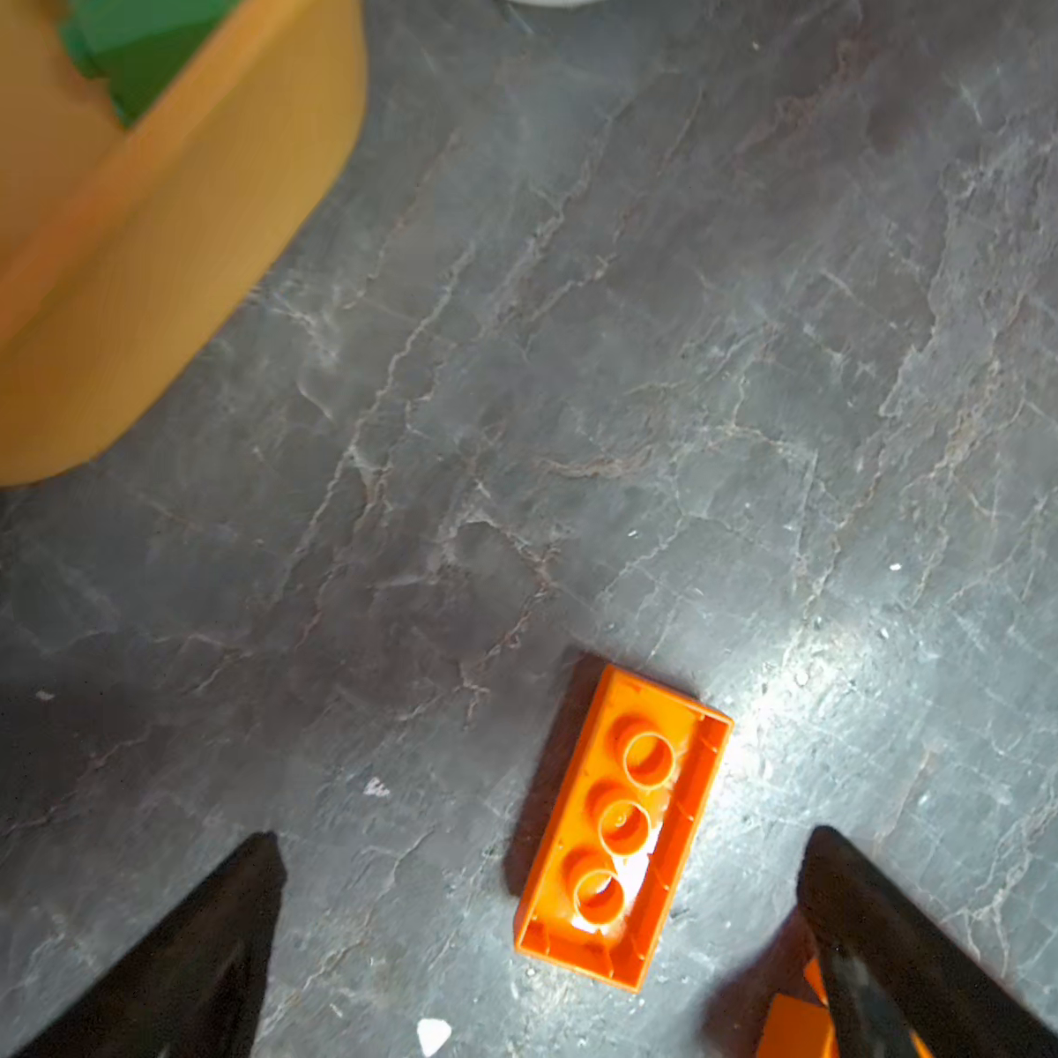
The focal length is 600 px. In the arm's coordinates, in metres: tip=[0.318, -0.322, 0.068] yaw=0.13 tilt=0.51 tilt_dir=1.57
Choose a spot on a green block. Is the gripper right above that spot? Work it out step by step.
Green block: pixel (132, 41)
Spot straight below the gripper: (518, 747)
Gap right in the picture ≈ -0.074 m
Gap up in the picture ≈ 0.136 m
Picture right, in the arm's axes = (cos(yaw), sin(yaw)) = (cos(0.13), sin(0.13)) = (0.992, 0.130)
Picture up, in the arm's axes = (-sin(yaw), cos(yaw)) = (-0.130, 0.992)
Move = gap right × picture right + gap up × picture up = -0.074 × (0.992, 0.130) + 0.136 × (-0.130, 0.992) = (-0.091, 0.125) m
Goal = tip + move = (0.318, -0.322) + (-0.091, 0.125) = (0.227, -0.197) m
Length of the move = √((-0.091)² + 0.125²) = 0.155 m
Lined up (within 0.02 m)? 0.155 ≥ 0.02, so no
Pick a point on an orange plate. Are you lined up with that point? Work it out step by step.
Orange plate: pixel (650, 747)
Spot straight below the gripper: (518, 747)
Gap right in the picture ≈ 0.032 m
Gap up in the picture ≈ 0.002 m
Picture right, in the arm's axes = (cos(yaw), sin(yaw)) = (cos(0.13), sin(0.13)) = (0.992, 0.130)
Picture up, in the arm's axes = (-sin(yaw), cos(yaw)) = (-0.130, 0.992)
Move = gap right × picture right + gap up × picture up = 0.032 × (0.992, 0.130) + 0.002 × (-0.130, 0.992) = (0.031, 0.006) m
Goal = tip + move = (0.318, -0.322) + (0.031, 0.006) = (0.349, -0.316) m
Length of the move = √(0.031² + 0.006²) = 0.032 m
Lined up (within 0.02 m)? 0.032 ≥ 0.02, so no
